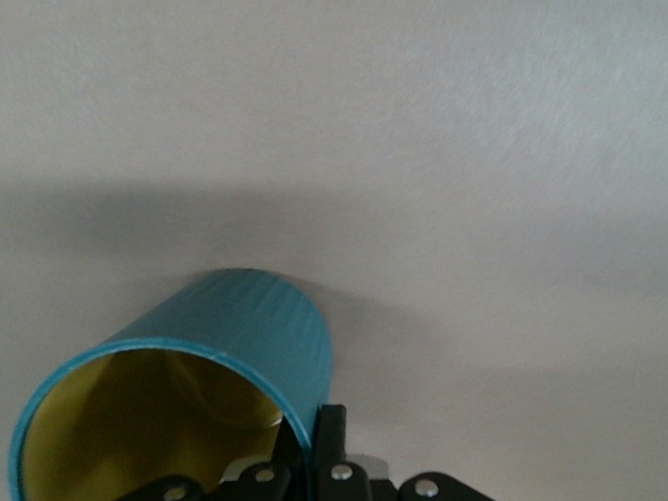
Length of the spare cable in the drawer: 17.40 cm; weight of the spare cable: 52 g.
How far off is the spot at pixel (489, 313) from whoever took this picture in mm? Answer: 209 mm from the camera.
Is it the cup at (241, 324) or the spot at pixel (461, 5) that's closer to the camera? Answer: Pretty sure it's the cup at (241, 324).
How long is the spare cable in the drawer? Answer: The spare cable in the drawer is 17.40 cm long.
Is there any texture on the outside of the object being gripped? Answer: Yes, its outer surface has faint ridges running along it near the far end.
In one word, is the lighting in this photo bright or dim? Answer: Dim
Distance of the spot at pixel (163, 489) from the lens in mm? Answer: Approximately 111 mm.
What's the distance from my viewpoint to the spot at pixel (25, 349) in mm? Answer: Maybe 221 mm.
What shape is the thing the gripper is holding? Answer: It is a hollow cylinder with a round opening.
